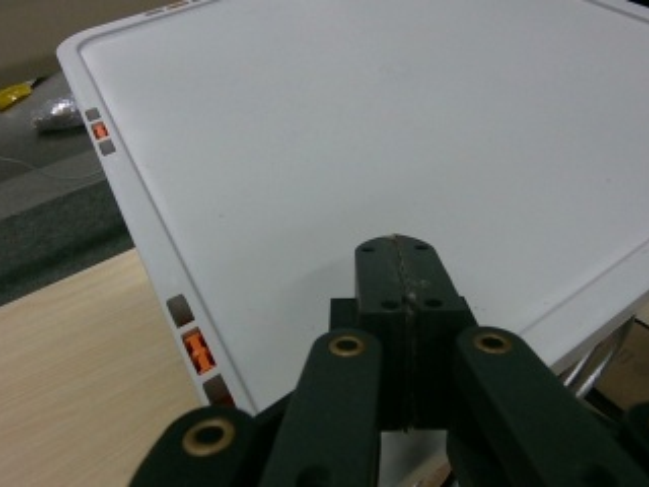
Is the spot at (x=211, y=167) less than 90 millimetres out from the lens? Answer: no
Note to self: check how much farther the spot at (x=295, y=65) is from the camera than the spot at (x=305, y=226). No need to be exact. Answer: 73 millimetres
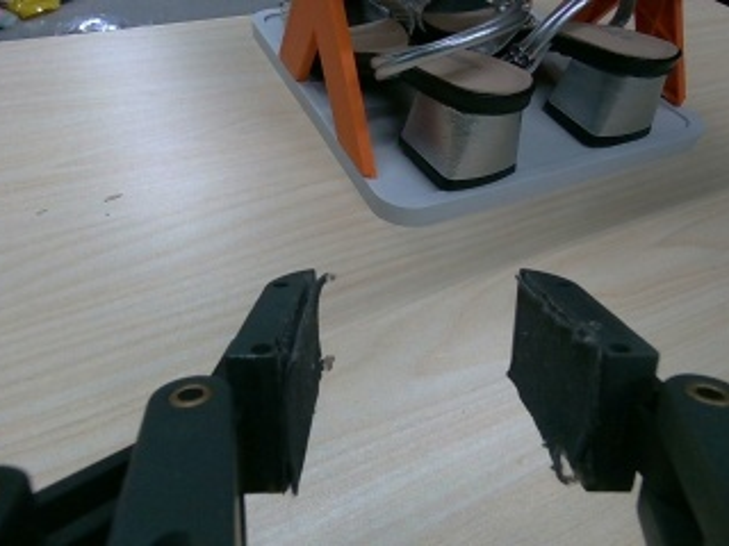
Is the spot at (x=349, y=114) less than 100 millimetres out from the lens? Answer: no
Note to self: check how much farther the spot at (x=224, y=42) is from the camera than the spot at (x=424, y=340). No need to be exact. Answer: 170 millimetres
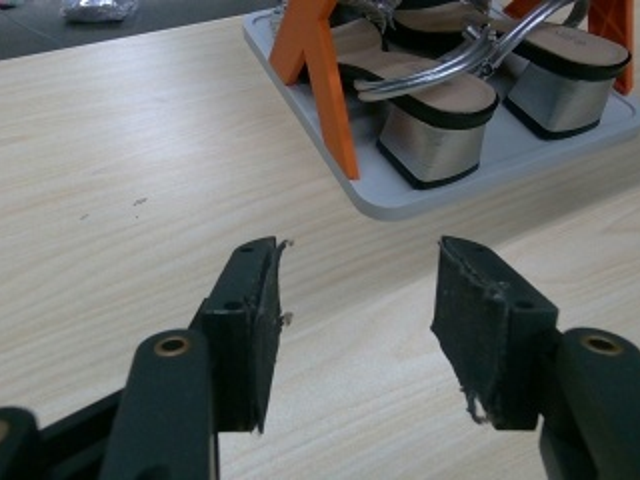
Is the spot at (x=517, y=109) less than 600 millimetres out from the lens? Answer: yes
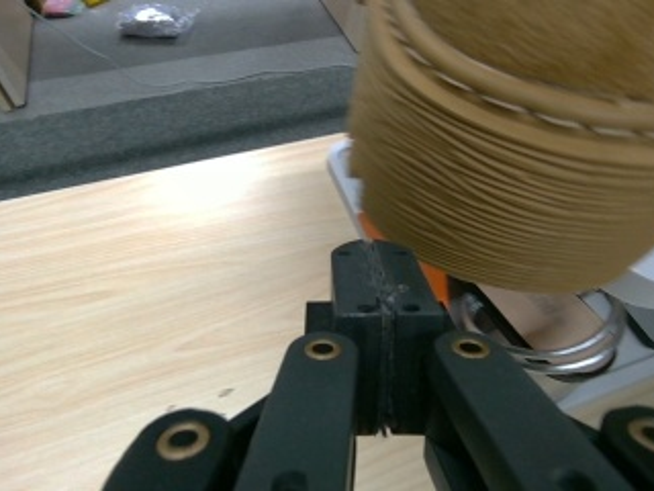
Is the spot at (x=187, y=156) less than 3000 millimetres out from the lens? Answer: yes
